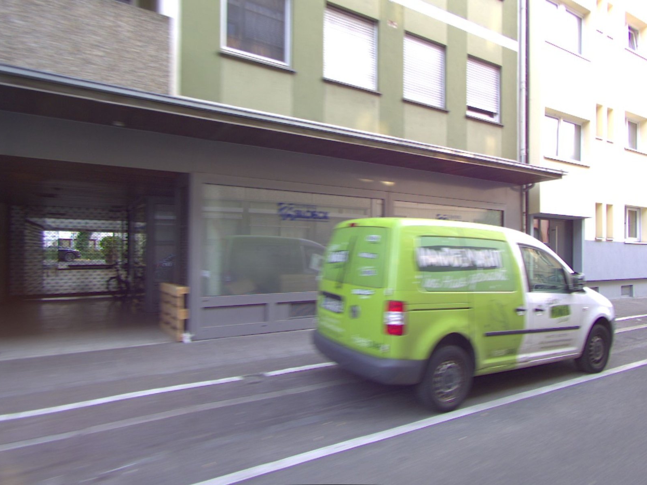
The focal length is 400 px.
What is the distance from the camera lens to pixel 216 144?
633 centimetres

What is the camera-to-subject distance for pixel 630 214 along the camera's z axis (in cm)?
1359

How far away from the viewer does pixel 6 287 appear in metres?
11.0

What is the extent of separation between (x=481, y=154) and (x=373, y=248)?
6864mm

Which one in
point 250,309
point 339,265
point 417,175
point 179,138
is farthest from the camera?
point 417,175

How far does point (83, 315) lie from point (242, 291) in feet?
12.1

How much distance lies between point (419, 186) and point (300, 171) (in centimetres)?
279

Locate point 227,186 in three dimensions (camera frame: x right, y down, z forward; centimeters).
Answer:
(-155, -87, 648)

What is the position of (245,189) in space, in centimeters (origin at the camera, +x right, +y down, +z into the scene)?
(-131, -86, 677)

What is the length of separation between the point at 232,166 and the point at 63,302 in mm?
6231

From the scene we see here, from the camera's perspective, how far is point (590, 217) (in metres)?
11.9

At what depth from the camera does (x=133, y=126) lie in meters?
5.80

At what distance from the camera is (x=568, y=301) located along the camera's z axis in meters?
4.75

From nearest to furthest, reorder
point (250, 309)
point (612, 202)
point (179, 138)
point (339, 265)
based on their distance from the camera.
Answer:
point (339, 265) → point (179, 138) → point (250, 309) → point (612, 202)

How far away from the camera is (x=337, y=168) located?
24.4 feet

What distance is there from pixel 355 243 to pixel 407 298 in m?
0.77

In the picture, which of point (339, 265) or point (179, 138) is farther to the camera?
point (179, 138)

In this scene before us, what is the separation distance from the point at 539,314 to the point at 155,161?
548cm

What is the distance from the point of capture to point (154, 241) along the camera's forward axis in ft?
29.7

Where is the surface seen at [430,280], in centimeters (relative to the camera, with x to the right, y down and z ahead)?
(102, 35, 373)

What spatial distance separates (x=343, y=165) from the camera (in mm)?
7508

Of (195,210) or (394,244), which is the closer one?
(394,244)

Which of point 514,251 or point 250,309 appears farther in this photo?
point 250,309
